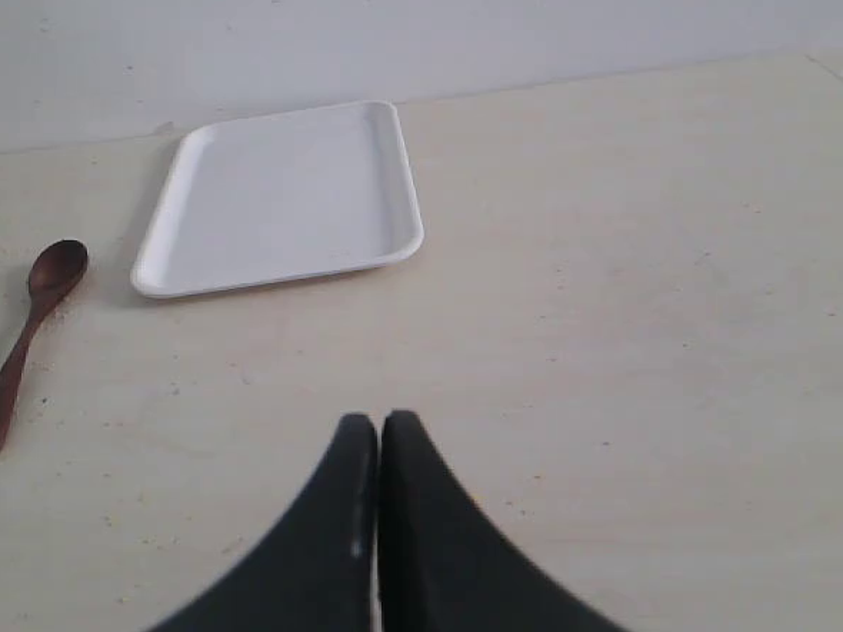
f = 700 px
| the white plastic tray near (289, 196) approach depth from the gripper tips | 0.43 m |
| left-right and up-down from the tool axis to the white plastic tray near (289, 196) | 0.07 m to the left and 0.06 m down |
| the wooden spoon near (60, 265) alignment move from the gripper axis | 0.22 m to the left and 0.09 m down |
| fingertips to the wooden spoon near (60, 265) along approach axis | 0.36 m |
